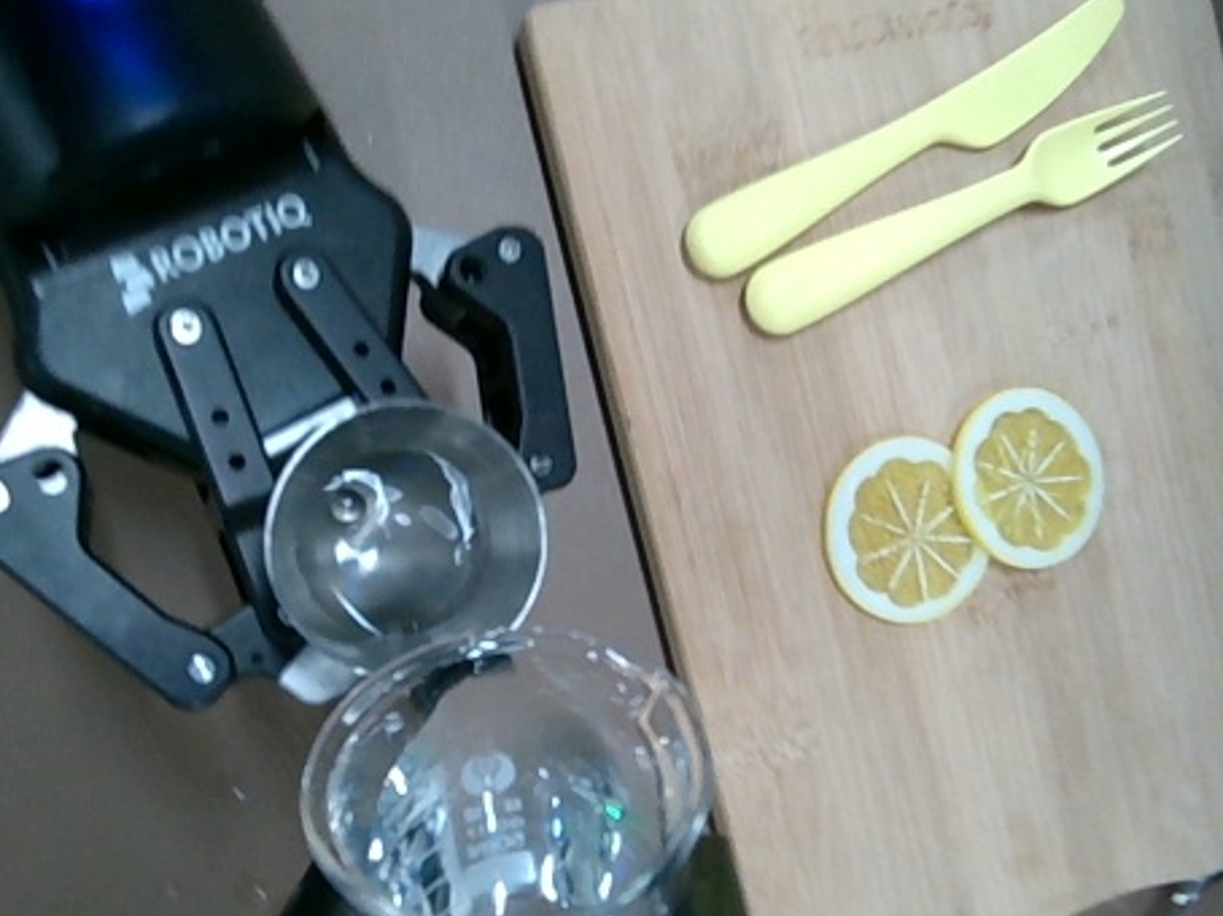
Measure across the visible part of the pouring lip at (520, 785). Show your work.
True span ≈ 5.6 cm
Edges: (303, 785), (712, 785)
Apparent span = 712 - 303 = 409 px
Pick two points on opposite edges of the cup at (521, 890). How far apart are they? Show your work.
True span ≈ 4.4 cm
Edges: (340, 890), (682, 890)
Apparent span = 682 - 340 = 342 px
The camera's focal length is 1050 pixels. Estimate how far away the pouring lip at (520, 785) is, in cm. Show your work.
Distance from the camera = focal length * true span / apparent span = 1050 * 5.6 / 409 = 14.4 cm
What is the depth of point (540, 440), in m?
0.212
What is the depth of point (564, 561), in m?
0.327
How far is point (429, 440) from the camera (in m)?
0.186
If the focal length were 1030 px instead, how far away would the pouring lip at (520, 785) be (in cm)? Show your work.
Distance from the camera = focal length * true span / apparent span = 1030 * 5.6 / 409 = 14.1 cm
